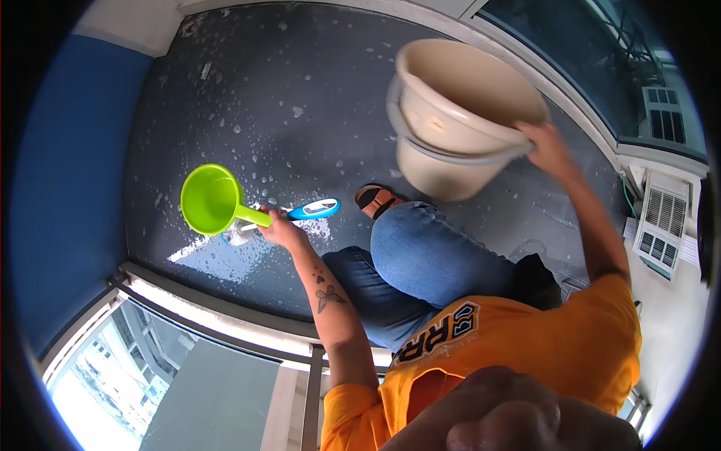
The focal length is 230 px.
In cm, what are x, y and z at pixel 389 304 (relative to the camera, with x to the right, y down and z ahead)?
(5.6, 15.3, 46.7)

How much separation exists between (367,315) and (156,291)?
0.879 meters

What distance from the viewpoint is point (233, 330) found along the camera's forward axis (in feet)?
2.177

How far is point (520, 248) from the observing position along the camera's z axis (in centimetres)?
80.8

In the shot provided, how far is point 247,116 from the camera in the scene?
0.617 meters

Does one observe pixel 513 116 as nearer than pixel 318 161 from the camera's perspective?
Yes

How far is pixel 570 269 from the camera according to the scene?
0.902 m

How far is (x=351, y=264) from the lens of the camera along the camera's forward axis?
48.2cm

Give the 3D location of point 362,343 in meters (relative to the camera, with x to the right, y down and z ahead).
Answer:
(0.001, 0.206, 0.390)

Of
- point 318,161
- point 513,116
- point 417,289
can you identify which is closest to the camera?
point 417,289

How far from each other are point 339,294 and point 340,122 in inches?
19.84

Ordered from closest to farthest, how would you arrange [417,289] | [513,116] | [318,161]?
[417,289]
[513,116]
[318,161]

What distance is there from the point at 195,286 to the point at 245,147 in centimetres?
63.5

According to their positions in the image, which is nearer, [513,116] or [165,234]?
[513,116]

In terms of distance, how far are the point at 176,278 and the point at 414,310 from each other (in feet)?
3.261

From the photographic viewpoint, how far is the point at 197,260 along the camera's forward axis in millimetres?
742

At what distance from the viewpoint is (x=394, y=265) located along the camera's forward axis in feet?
0.948

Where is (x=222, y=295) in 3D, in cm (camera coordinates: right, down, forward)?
(-57.0, 26.3, 79.1)

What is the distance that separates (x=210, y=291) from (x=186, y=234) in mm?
257

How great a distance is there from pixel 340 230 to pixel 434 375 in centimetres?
59.1

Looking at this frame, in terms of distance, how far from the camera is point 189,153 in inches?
24.64

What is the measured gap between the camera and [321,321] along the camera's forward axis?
0.398m
